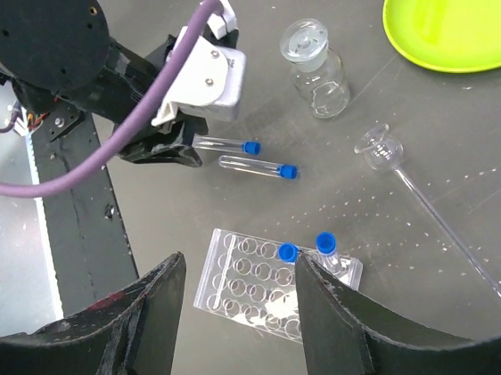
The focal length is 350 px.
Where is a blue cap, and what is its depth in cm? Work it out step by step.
Location: (324, 240)
Edges: (325, 232), (325, 254)
Size in pixels = 254 - 232 = 22 px
Real size ≈ 1.5 cm
Depth = focal length · real size / size in pixels = 350 · 1.5 / 22 = 23.9 cm
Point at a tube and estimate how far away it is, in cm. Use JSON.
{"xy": [247, 165], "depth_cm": 37.1}
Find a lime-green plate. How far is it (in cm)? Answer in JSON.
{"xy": [449, 36], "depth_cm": 31.0}
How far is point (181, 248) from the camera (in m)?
0.380
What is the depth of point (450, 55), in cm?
30.4
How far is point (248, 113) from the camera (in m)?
0.388
